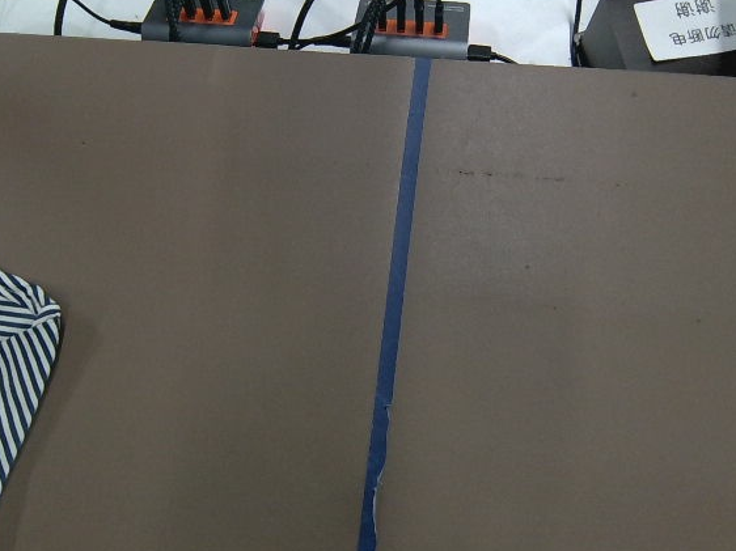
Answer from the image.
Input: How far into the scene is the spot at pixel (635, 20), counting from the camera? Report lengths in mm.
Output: Close to 436 millimeters.
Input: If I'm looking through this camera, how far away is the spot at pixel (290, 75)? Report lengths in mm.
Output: It's about 400 millimeters away.
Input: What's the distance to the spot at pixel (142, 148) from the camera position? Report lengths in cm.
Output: That's 39.4 centimeters.
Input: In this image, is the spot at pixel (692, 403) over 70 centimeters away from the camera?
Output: no
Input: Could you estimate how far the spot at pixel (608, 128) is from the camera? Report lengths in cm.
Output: The spot at pixel (608, 128) sits about 37.9 centimeters away.
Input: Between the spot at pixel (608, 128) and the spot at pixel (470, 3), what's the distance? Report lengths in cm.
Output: Somewhere around 21.3 centimeters.
